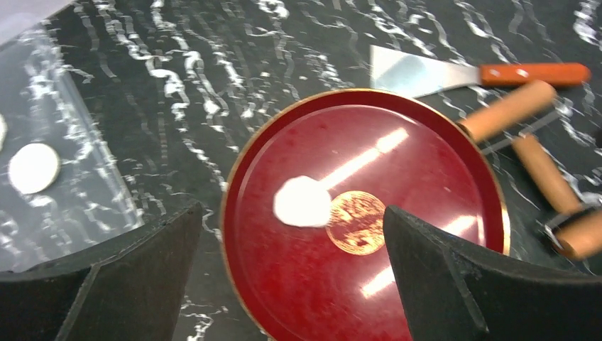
Determine where the rolling pin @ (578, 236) lies with respect to the gripper's fingertips, reporting x, y, z in cm with camera axes x right, y down, z forward. Answer: 29.0, 4.6, 15.9
Express the handle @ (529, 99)'s location in a fingertip-centered frame whose axes match the camera (x right, y down, z forward). Units: cm. Answer: 26.0, -9.9, 18.3
What is the position of the dough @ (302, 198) relative to the gripper's fingertip point, as x, y, z in cm with camera axes x right, y down, z forward? Answer: 1.0, 1.0, 19.7
